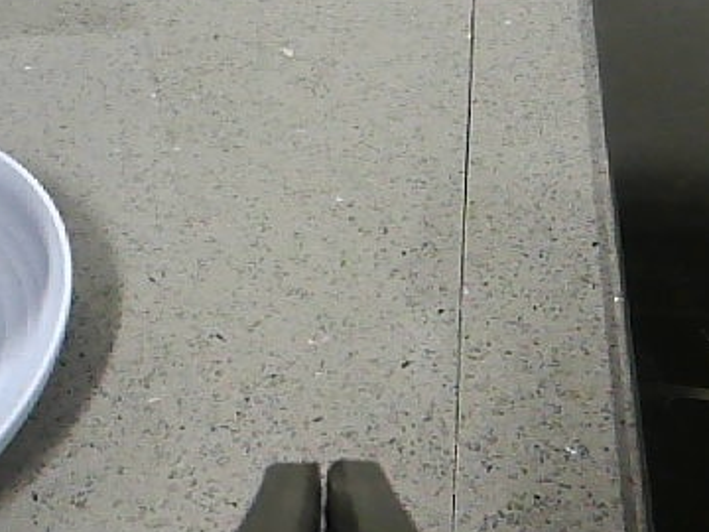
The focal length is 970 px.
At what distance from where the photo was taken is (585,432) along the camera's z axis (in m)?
0.332

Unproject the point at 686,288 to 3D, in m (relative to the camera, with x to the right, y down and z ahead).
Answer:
(0.125, 0.009, 0.373)

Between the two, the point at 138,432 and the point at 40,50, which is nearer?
the point at 138,432

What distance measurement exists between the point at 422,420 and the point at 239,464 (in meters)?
0.065

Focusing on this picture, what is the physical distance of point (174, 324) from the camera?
1.206 feet

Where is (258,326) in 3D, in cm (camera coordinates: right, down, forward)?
(-3.6, 2.3, 36.6)

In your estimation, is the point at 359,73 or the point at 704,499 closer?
the point at 704,499

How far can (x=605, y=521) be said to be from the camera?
310 millimetres

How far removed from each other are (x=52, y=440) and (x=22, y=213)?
9.5 centimetres

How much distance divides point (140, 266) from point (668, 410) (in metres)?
0.206

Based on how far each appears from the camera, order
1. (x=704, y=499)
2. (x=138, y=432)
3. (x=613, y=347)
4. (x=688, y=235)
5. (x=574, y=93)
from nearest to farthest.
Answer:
(x=704, y=499) < (x=138, y=432) < (x=613, y=347) < (x=688, y=235) < (x=574, y=93)

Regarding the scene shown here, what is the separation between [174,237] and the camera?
40.0 centimetres

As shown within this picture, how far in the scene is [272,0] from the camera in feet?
1.724

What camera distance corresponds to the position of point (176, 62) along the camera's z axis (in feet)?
1.601

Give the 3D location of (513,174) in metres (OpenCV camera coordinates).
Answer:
(0.069, -0.040, 0.425)

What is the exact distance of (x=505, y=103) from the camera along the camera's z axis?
0.460m

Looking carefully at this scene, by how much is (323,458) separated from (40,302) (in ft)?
0.390

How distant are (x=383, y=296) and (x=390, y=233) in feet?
0.116

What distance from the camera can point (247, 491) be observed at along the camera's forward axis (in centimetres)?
31.8

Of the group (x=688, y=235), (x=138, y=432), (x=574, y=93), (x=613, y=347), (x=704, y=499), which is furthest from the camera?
(x=574, y=93)

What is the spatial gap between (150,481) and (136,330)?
6.7 cm

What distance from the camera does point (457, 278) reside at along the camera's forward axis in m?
0.382

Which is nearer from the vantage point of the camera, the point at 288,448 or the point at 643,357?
the point at 288,448
